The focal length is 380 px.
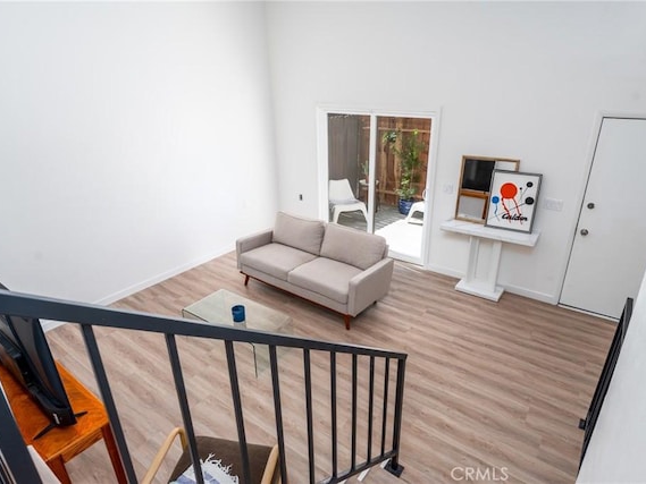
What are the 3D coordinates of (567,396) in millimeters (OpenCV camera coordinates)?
(1908, 1206, 2952)

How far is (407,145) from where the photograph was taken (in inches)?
194

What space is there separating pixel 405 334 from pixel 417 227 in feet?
6.89

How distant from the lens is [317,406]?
2.89 meters

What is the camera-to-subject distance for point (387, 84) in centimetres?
461

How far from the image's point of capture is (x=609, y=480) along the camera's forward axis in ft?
3.61

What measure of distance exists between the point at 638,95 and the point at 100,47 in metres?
4.93

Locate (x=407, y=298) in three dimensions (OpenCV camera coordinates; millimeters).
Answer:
(965, 651, 4363)

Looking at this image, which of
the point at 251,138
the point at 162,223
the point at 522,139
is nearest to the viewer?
the point at 522,139

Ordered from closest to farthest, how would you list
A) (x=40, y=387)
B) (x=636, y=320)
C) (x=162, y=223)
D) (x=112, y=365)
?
(x=636, y=320) < (x=40, y=387) < (x=112, y=365) < (x=162, y=223)

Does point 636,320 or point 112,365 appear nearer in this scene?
point 636,320

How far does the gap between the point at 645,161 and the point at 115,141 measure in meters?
5.09

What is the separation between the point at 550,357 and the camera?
3.37 m

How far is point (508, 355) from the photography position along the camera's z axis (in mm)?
3415

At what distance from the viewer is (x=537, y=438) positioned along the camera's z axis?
261 centimetres

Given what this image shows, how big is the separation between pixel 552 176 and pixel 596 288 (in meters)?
1.25

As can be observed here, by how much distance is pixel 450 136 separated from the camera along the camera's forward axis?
14.3 ft

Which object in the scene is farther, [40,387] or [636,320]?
[40,387]

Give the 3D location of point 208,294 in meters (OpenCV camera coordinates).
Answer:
(-1.33, 0.61, 4.48)

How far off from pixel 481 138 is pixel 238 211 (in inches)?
134

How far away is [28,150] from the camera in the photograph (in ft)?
11.2

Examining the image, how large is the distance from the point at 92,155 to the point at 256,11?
289 centimetres

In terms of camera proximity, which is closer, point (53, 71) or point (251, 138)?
point (53, 71)
